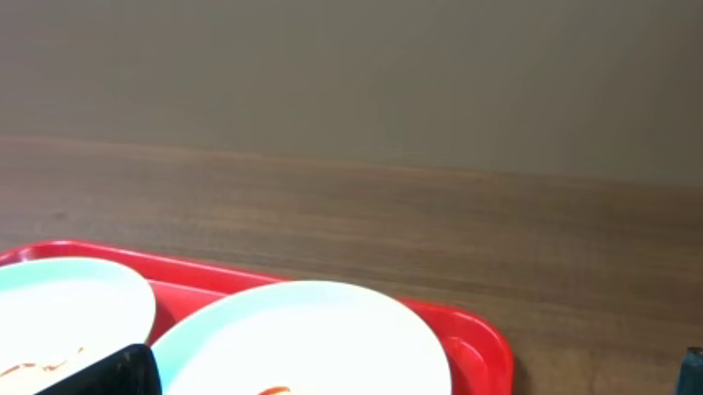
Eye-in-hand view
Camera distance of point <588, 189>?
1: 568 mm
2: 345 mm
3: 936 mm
1
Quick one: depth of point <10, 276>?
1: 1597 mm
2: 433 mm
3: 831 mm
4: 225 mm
2
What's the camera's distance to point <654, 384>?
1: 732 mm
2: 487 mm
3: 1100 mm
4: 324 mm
4
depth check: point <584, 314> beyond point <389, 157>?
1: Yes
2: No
2
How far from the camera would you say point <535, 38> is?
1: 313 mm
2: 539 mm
2
